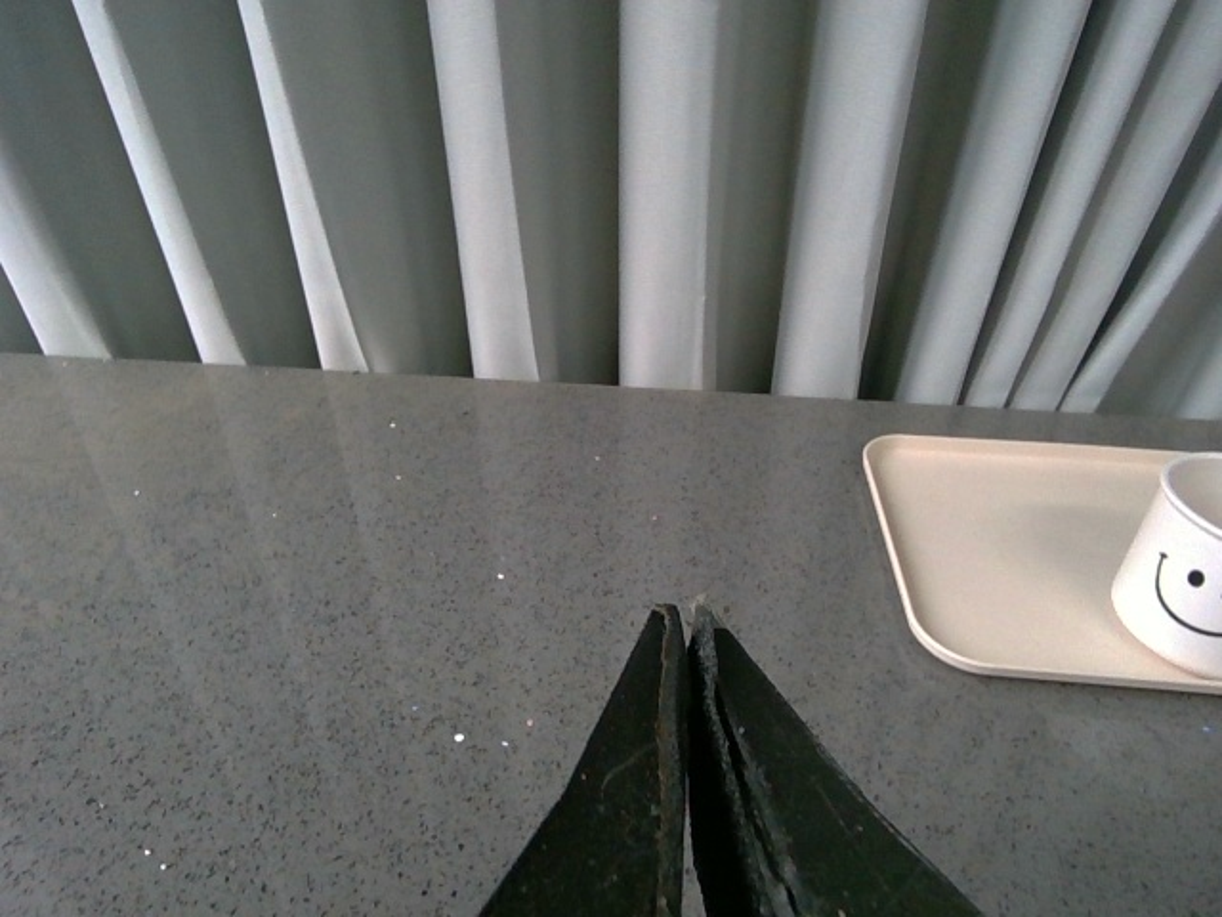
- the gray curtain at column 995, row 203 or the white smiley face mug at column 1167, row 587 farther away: the gray curtain
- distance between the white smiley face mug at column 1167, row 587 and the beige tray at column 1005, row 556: 9cm
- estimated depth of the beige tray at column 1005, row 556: 46cm
